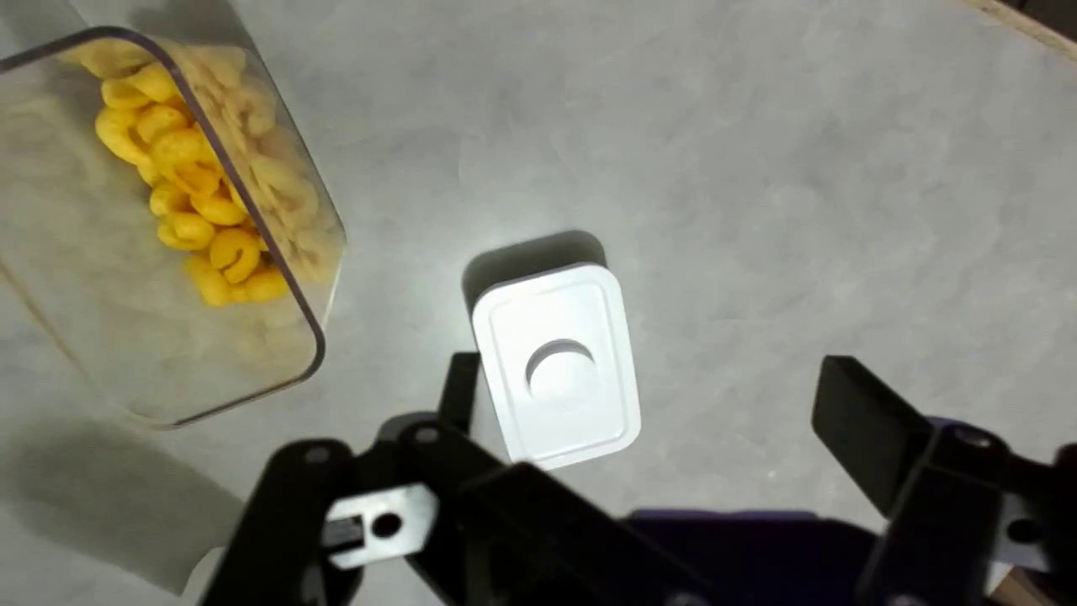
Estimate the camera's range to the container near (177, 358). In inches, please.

The camera is 17.0 inches from the container near (177, 358).

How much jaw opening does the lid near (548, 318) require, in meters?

Looks like 0.112 meters.

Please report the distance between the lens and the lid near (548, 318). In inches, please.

18.1 inches, roughly.

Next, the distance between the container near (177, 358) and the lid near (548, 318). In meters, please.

Estimated: 0.262 meters.

